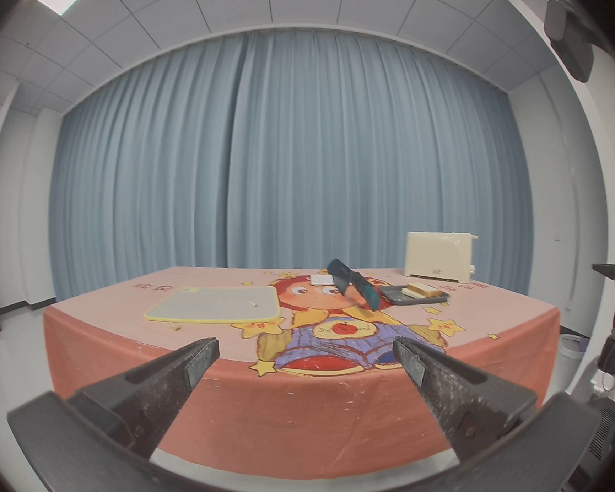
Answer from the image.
Input: What's the camera depth reading for the point at x=430, y=105? No need to be exact. Write numbers in words.
Output: One hundred twenty-two centimetres
Input: How far does the point at x=184, y=263 lie from the point of view of this shot? No need to be exact. Write numbers in words.
Output: One hundred twenty-four centimetres
Input: Tell me the distance between the camera and the point at x=133, y=290. No need to be exact. Write numbers in words.
Output: Thirty-eight centimetres
Input: Depth to the point at x=222, y=265, please. No need to be exact. Write numbers in words.
Output: One hundred twenty-two centimetres
Input: whats closer to the camera the point at x=246, y=407 or the point at x=170, y=224
Output: The point at x=246, y=407
